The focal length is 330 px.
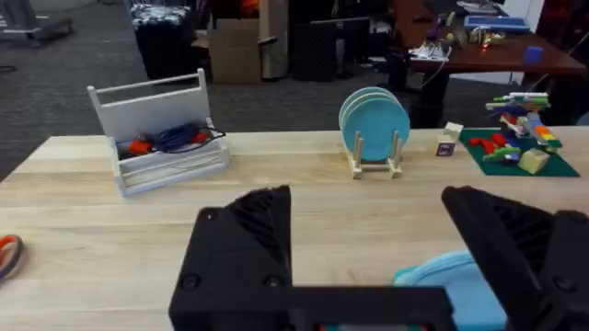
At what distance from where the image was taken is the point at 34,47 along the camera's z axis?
4.350m

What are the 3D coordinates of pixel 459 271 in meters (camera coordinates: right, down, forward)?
(0.163, 0.100, 0.325)

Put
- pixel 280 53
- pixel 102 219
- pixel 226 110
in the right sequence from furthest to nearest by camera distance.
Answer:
pixel 280 53, pixel 226 110, pixel 102 219

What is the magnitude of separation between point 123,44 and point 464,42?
14.207 feet

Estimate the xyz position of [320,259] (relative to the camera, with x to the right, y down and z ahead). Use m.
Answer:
(0.038, 0.120, 0.444)

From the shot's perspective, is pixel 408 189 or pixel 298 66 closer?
pixel 408 189

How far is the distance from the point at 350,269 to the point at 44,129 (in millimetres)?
3004

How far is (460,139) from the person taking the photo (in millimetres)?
681

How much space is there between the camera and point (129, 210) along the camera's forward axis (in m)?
0.524

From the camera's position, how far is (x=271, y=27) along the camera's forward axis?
120.31 inches

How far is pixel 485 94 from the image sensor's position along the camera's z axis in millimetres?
2943

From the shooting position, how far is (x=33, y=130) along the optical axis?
260.8 centimetres

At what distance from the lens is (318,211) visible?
519mm

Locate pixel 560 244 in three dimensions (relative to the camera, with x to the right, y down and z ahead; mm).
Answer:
(93, 26, 116)

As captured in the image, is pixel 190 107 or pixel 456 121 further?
pixel 456 121

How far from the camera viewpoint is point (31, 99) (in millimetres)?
3063

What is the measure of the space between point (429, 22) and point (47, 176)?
2.066 meters

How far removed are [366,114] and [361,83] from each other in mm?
2816

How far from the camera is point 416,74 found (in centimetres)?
325.5

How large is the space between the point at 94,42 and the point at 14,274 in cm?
506.3

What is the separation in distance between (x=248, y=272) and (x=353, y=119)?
497mm

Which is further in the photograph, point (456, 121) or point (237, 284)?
point (456, 121)

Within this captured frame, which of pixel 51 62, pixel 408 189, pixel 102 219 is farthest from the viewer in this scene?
pixel 51 62
